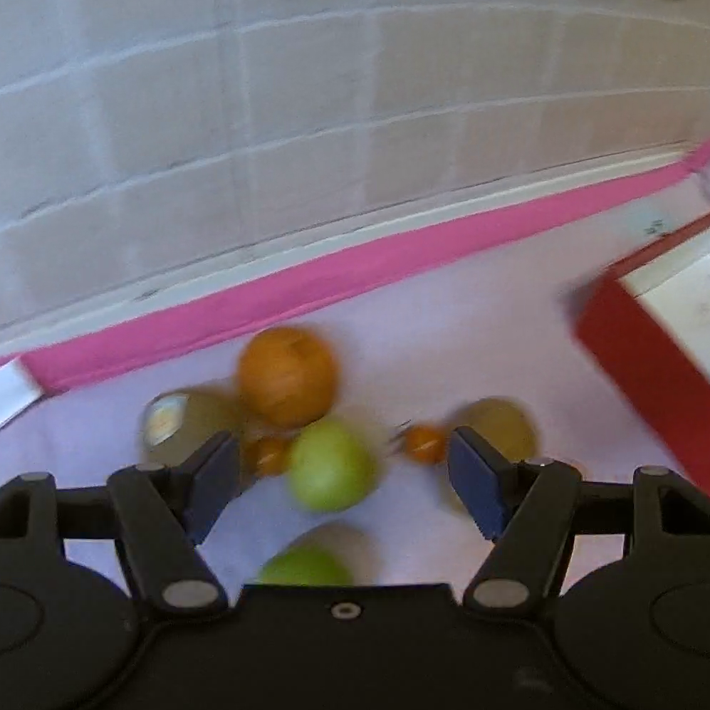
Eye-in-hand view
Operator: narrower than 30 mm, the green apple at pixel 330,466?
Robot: no
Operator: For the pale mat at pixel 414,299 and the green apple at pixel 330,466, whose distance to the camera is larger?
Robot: It's the pale mat.
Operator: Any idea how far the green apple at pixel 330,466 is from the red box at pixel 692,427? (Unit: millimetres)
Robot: Looks like 220 mm.
